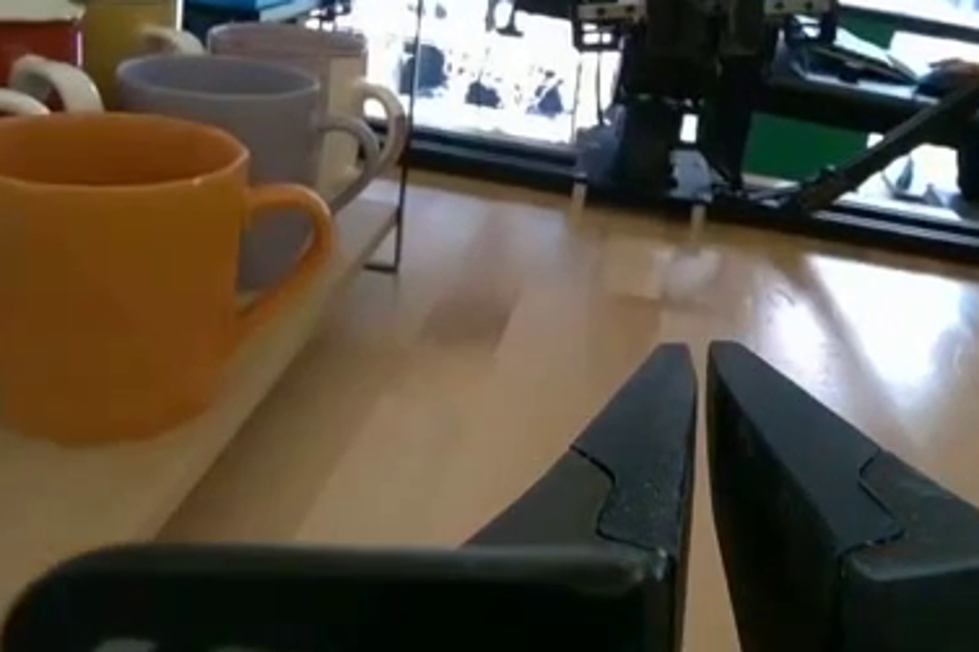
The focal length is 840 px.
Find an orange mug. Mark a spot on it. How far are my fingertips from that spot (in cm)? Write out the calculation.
Where the fingertips would meet: pixel (693, 374), depth: about 11.0 cm
Orange mug: pixel (105, 258), depth: about 26.0 cm
Forward = object depth - fingertip depth = 26.0 - 11.0 = 15.0 cm
Right of the fingertips: about -16.9 cm
Down from the fingertips: about -0.9 cm
Distance = sqrt(forward^2 + right^2 + down^2) = sqrt(15.0^2 + (-16.9)^2 + (-0.9)^2) = 22.6 cm
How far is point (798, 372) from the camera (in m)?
0.523
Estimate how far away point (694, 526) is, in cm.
37.2
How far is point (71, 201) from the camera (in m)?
0.249
